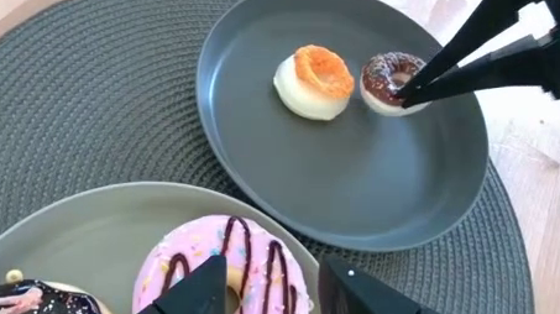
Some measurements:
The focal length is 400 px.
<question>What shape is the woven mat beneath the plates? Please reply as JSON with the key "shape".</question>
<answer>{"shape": "round"}</answer>
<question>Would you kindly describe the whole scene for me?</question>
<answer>Two plates sit on a dark grey woven mat on a light wooden surface, and both hold donut-like items. Black gripper fingers reach in from the bottom edge, and another pair of black jaws at the upper right is at a small chocolate-coloured donut.</answer>
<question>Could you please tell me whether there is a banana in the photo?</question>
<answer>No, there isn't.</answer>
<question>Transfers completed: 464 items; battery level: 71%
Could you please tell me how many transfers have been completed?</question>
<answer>464 items</answer>
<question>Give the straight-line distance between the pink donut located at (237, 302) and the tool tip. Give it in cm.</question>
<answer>8.8 cm</answer>
